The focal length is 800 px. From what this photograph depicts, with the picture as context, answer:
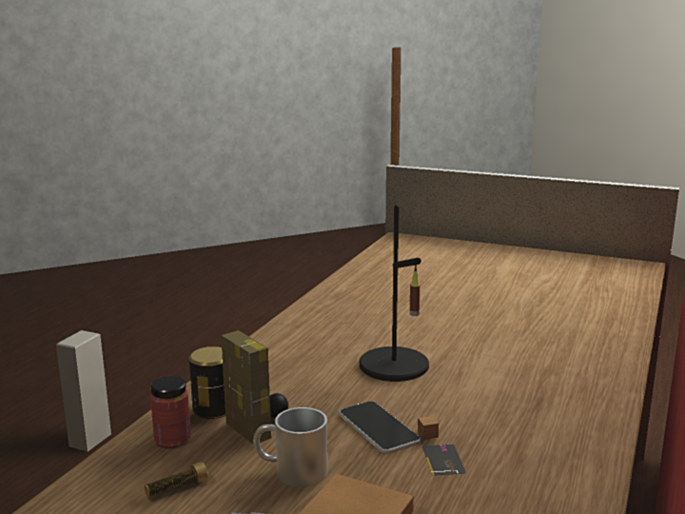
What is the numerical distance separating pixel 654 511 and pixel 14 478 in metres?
1.821

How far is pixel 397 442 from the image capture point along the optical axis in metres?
1.329

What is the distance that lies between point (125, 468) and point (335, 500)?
14.14 inches

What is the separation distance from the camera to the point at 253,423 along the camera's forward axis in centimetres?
132.5

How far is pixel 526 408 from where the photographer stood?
4.763ft

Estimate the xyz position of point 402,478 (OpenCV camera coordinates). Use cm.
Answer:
(9.4, 34.4, 124.4)

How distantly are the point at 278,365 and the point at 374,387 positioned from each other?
8.54 inches

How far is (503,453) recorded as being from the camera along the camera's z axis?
1.310m

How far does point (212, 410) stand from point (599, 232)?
133.8cm

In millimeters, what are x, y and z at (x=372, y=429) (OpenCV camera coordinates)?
(51, 295, 1368)

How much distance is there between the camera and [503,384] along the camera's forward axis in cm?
154.5

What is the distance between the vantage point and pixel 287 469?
1220mm

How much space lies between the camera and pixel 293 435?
1.196 m

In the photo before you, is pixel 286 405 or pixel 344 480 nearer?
pixel 344 480

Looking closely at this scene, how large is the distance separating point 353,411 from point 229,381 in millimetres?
230

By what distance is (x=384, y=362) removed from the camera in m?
1.607

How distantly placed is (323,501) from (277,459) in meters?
0.126

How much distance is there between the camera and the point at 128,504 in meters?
1.183

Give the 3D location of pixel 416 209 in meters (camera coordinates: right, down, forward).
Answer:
(0.228, -0.145, 2.484)
